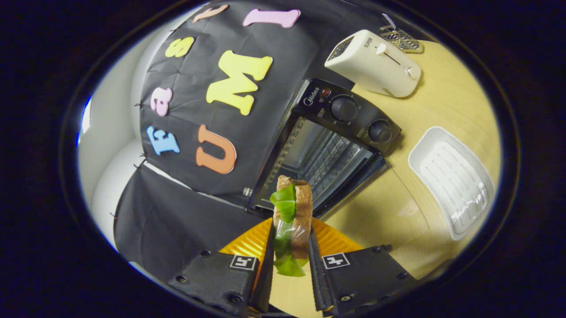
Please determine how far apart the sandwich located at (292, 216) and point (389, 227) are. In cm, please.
15.3
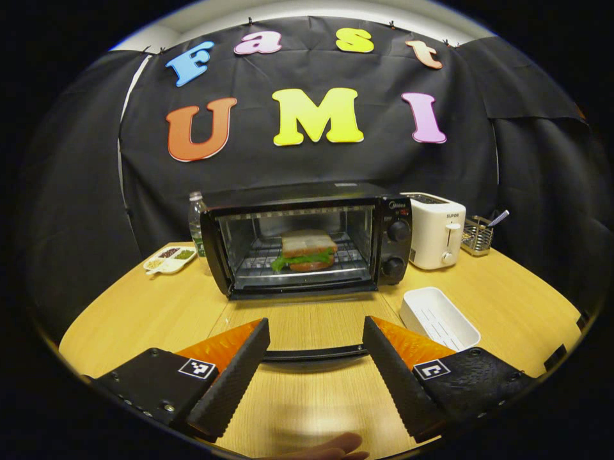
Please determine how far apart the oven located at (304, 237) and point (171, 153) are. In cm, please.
68.1
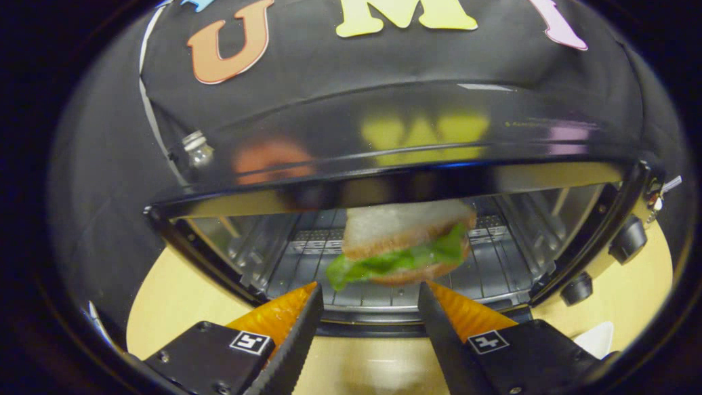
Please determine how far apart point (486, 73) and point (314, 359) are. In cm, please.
69.5
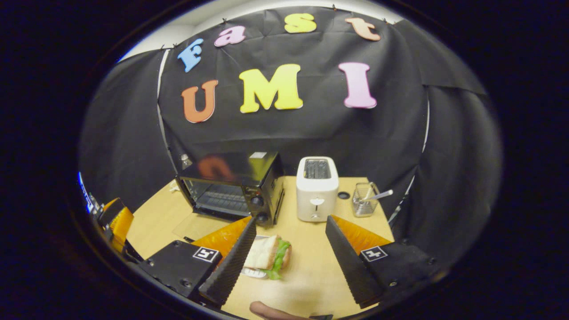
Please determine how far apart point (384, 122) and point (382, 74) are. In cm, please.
32.1
